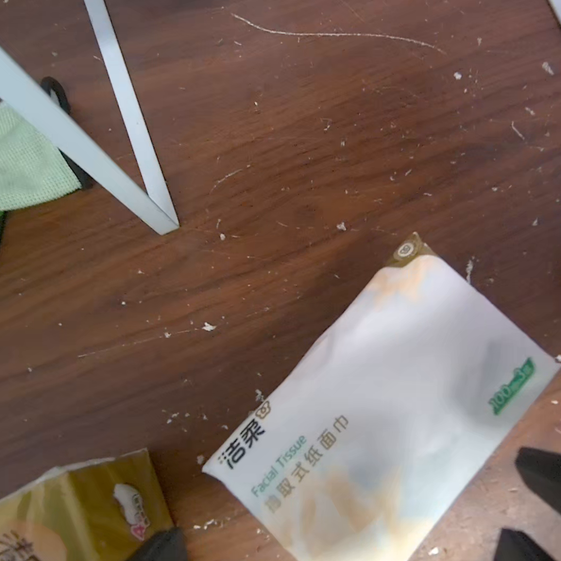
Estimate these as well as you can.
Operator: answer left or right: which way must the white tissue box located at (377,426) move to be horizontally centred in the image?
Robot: Left
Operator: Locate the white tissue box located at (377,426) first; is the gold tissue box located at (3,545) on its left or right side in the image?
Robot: Left
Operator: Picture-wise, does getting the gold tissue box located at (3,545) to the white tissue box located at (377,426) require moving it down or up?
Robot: Up
